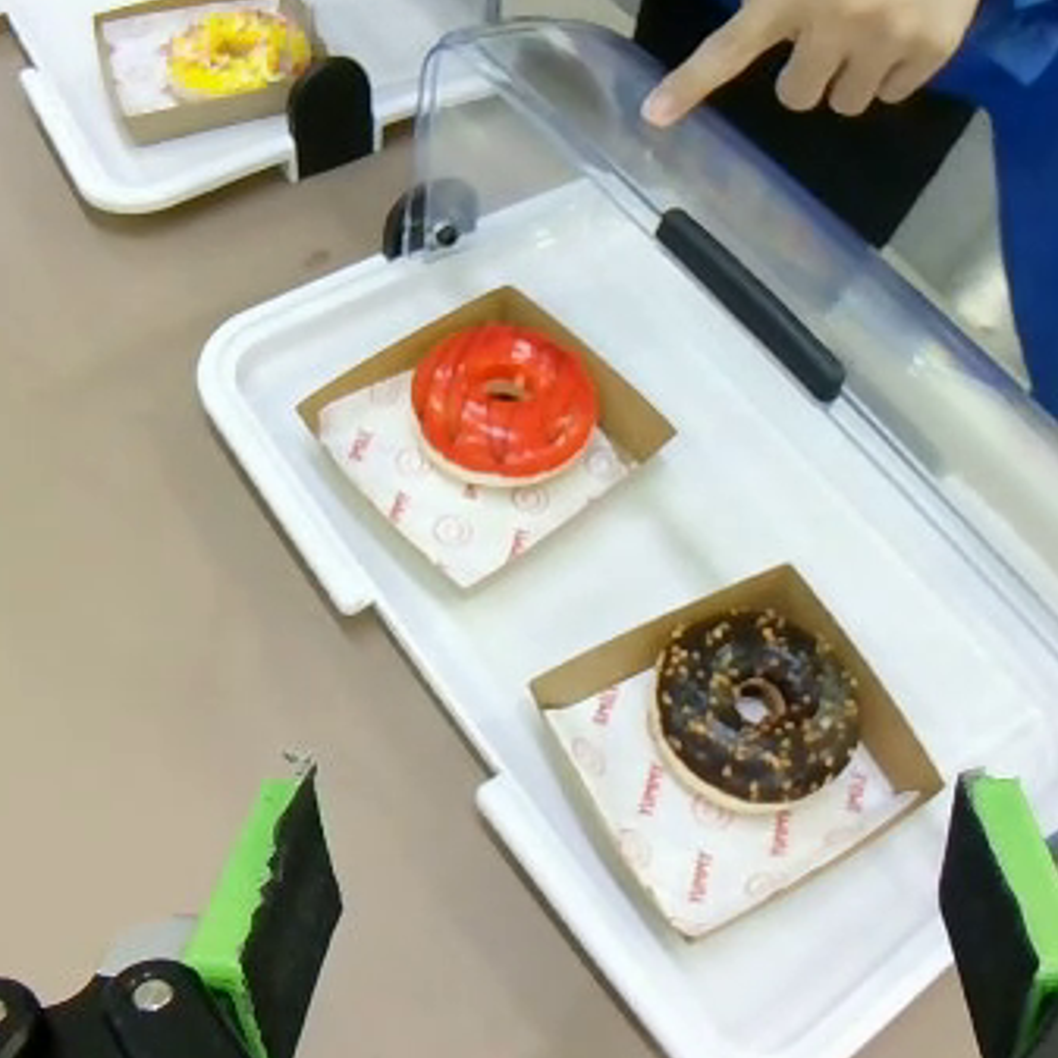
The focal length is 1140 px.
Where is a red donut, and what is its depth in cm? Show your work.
Location: (503, 400)
Edge pixels: (412, 404), (594, 404)
Apparent size = 594 - 412 = 182 px
Actual size: about 9.0 cm
Depth = focal length * actual size / apparent size = 1140 * 9.0 / 182 = 56.4 cm
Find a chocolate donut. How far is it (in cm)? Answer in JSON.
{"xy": [733, 660], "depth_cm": 49.5}
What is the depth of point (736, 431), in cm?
60.5
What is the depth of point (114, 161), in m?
0.636
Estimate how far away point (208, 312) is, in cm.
59.7
